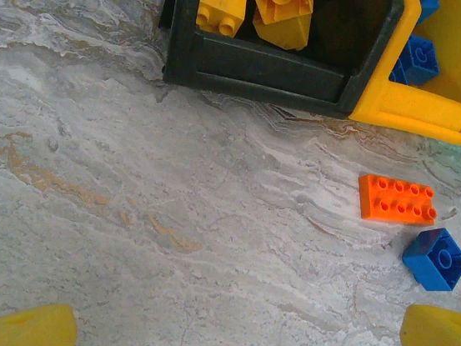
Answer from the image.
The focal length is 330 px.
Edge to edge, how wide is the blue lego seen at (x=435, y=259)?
Measured across, the blue lego seen at (x=435, y=259) comes to 3.8 cm.

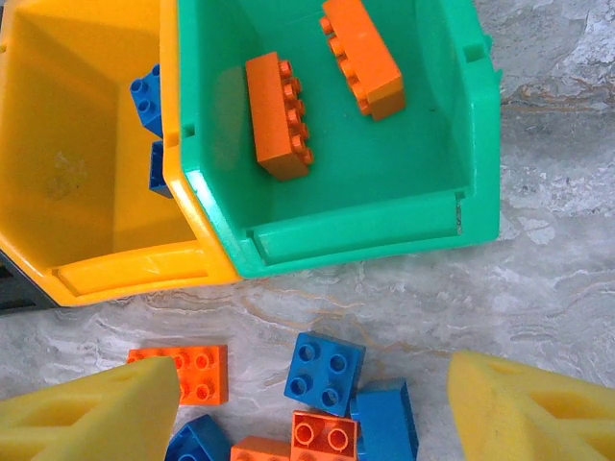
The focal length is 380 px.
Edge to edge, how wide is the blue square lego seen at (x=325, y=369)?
Measured across, the blue square lego seen at (x=325, y=369) comes to 3.3 cm.

